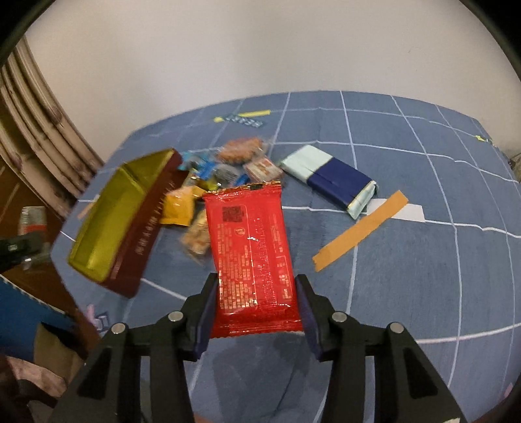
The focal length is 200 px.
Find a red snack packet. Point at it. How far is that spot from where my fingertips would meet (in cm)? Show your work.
Where the fingertips would meet: at (258, 279), depth ≈ 12.9 cm
Red snack packet: at (248, 241), depth ≈ 12.9 cm
Ahead = object depth - fingertip depth = 12.9 - 12.9 = 0.0 cm
Right of the fingertips ≈ -0.6 cm
Down from the fingertips ≈ -2.6 cm
Total distance = sqrt(ahead^2 + right^2 + down^2) = sqrt(0.0^2 + (-0.6)^2 + (-2.6)^2) = 2.7 cm
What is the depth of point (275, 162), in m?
0.273
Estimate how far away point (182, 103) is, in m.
0.516
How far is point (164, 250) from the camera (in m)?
0.240
